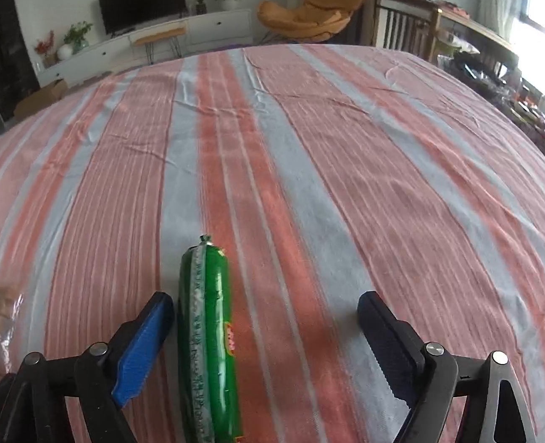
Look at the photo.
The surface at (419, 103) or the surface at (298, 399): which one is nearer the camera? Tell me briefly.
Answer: Looks like the surface at (298, 399).
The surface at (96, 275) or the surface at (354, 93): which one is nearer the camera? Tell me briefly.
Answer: Looks like the surface at (96, 275).
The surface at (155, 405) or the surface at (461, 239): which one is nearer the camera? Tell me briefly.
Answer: Looks like the surface at (155, 405).
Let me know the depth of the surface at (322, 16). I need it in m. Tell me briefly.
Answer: Estimated at 1.350 m.
